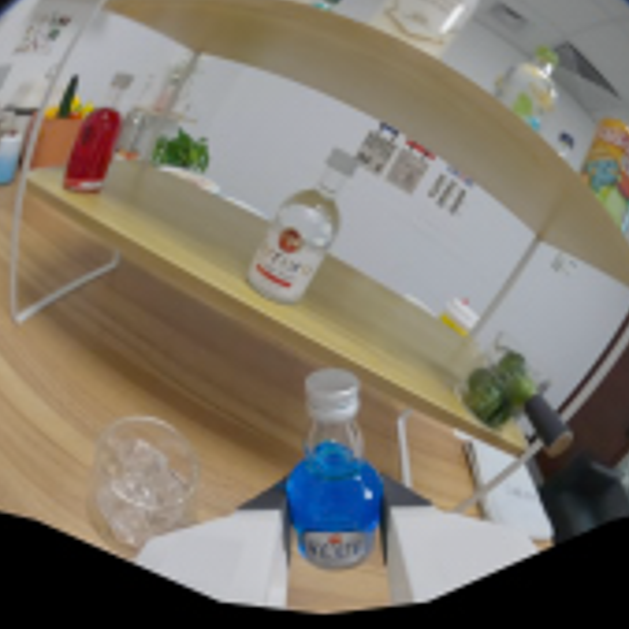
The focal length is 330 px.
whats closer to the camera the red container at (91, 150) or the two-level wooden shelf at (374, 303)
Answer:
The red container
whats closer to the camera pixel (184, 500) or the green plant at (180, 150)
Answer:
Pixel (184, 500)
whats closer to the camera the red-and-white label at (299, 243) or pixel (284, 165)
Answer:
The red-and-white label at (299, 243)
